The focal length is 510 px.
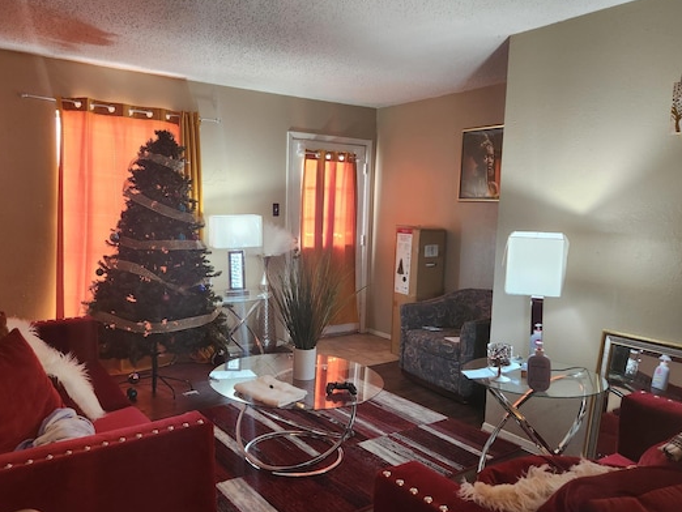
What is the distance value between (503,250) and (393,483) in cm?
211

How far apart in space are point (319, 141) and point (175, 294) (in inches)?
96.0

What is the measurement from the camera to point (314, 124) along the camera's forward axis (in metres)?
5.41

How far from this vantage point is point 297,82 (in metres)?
4.65

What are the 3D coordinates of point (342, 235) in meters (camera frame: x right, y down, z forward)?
(0.02, -0.23, 5.71)

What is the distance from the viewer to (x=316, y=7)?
9.12 feet

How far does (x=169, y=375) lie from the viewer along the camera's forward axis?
4.28 m

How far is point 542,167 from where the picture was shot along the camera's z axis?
3.02 meters

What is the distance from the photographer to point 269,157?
5.11 m

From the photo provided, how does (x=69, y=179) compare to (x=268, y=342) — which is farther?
(x=268, y=342)

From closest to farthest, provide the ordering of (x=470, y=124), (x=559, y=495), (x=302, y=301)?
1. (x=559, y=495)
2. (x=302, y=301)
3. (x=470, y=124)

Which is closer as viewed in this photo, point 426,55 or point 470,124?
point 426,55

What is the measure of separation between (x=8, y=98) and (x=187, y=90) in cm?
141

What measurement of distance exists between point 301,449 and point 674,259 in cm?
223

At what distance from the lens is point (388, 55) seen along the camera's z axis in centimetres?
367

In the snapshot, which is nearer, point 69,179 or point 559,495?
point 559,495

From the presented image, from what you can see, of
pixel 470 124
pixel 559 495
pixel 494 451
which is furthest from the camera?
pixel 470 124

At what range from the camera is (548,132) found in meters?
2.99

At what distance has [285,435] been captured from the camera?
3.20 meters

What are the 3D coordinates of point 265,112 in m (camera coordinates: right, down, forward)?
(-0.75, -1.43, 5.05)

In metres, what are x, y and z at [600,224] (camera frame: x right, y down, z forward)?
(1.40, -0.17, 2.78)

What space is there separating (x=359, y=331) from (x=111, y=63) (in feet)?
12.3

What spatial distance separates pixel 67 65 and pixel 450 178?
348cm
